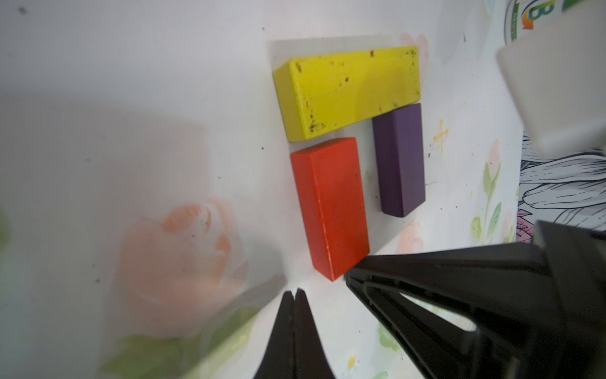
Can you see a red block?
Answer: Yep.
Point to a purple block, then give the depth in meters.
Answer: <398, 160>, 0.12 m
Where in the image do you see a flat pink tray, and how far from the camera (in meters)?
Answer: No flat pink tray in view.
